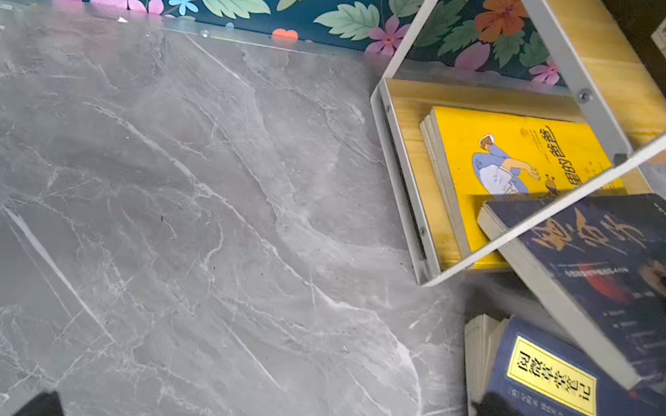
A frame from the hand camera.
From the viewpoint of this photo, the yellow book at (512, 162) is 0.43 metres away.
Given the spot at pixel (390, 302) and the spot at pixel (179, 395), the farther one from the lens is the spot at pixel (390, 302).
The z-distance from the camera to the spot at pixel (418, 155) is 0.42 metres.
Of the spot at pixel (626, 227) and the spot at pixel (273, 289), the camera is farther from the spot at pixel (626, 227).
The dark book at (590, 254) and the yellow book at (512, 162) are 0.11 metres apart.
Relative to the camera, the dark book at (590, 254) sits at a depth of 0.36 metres.
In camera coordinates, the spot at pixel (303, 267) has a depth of 0.36 metres.
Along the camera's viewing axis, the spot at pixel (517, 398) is 0.36 metres out.
